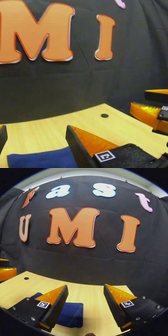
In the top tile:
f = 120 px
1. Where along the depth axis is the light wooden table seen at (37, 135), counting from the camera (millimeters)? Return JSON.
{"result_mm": 447}
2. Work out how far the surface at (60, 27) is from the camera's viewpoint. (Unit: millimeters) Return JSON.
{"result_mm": 434}
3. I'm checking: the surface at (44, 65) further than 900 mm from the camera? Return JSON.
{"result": false}
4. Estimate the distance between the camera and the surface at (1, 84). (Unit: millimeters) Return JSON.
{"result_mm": 392}
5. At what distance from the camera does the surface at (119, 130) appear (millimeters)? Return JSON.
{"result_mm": 594}
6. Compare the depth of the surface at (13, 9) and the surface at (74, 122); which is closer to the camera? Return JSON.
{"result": "surface at (13, 9)"}
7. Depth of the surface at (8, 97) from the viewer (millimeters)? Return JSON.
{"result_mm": 441}
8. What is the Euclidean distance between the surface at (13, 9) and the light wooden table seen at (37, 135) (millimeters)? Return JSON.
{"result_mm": 609}
